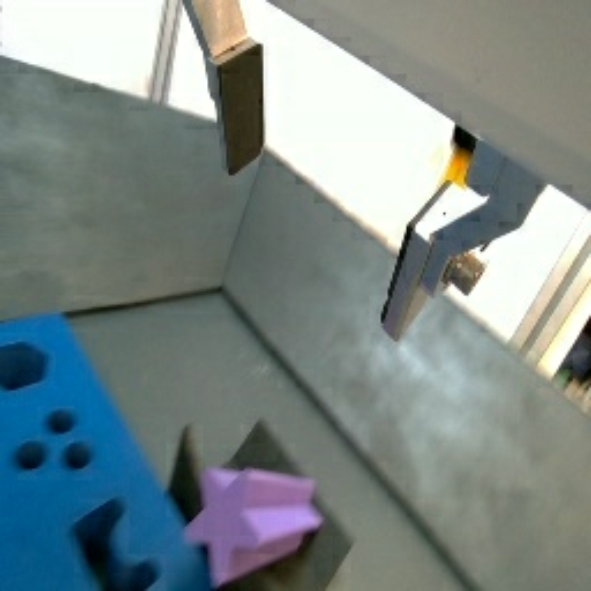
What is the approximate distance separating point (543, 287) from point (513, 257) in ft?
0.18

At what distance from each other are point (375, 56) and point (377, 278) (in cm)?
45.2

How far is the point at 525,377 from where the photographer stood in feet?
1.41

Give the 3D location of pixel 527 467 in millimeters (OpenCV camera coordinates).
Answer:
(263, 140, 393)

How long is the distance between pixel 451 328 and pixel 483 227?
1.361 feet

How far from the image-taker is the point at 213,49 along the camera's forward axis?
0.13m

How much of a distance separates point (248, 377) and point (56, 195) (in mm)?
266

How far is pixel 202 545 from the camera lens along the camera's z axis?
23.6 centimetres

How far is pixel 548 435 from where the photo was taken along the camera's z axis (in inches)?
15.84

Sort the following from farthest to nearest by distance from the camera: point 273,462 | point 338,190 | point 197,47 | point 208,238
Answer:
1. point 197,47
2. point 338,190
3. point 208,238
4. point 273,462

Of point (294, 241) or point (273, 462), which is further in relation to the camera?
point (294, 241)

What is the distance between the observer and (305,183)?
0.60m

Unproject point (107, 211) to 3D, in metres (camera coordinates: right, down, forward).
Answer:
(-0.218, -0.078, 0.433)

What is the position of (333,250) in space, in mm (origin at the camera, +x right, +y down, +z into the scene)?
(68, -54, 544)

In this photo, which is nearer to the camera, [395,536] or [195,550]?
[195,550]

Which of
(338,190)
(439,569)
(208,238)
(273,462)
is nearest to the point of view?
(273,462)

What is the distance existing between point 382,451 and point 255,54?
37.2 cm

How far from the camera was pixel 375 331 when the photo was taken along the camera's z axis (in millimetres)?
484

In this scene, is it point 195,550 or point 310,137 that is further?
point 310,137

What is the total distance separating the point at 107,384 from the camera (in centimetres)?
35.7

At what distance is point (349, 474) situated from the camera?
409mm

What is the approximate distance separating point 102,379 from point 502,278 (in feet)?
1.75

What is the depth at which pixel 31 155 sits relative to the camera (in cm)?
37.7
